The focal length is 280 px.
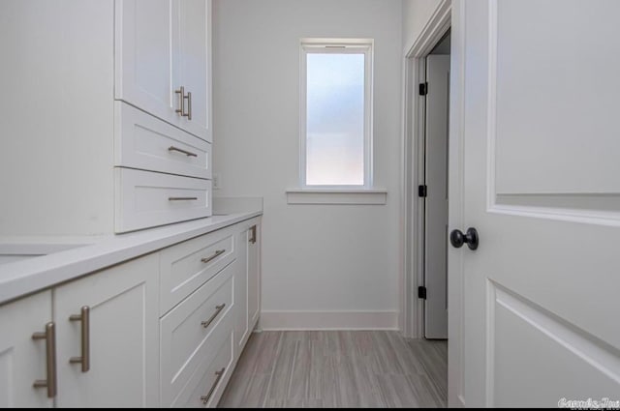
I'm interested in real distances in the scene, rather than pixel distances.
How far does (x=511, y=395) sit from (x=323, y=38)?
7.14 feet

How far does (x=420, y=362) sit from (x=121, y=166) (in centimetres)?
179

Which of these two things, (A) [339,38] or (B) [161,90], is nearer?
(B) [161,90]

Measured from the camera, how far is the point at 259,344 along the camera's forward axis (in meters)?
1.85

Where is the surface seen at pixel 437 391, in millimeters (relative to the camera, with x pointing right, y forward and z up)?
(630, 1405, -921)

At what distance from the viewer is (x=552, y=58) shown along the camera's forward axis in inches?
22.5

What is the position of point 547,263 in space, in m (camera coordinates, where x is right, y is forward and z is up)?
(0.47, 0.57, -0.12)

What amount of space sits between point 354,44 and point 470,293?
1.90 metres

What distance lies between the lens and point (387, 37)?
2035 millimetres

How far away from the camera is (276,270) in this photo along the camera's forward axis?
2.07 metres

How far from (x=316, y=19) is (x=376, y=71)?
0.56 metres

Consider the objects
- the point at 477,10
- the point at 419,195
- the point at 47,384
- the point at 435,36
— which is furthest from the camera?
the point at 419,195

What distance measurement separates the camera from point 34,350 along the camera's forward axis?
0.41m

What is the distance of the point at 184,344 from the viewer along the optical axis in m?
0.87

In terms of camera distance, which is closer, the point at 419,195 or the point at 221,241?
the point at 221,241

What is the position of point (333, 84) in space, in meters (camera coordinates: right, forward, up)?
(0.18, 2.13, 0.91)

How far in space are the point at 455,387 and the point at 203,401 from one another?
39.2 inches

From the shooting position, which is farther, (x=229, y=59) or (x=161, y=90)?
(x=229, y=59)

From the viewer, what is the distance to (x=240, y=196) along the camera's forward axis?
6.77 feet

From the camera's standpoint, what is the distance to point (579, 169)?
511mm

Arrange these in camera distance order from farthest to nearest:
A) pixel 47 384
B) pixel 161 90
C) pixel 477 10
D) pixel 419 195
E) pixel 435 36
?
1. pixel 419 195
2. pixel 435 36
3. pixel 161 90
4. pixel 477 10
5. pixel 47 384

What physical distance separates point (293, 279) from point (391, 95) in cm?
152

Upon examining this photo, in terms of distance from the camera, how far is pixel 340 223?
81.9 inches
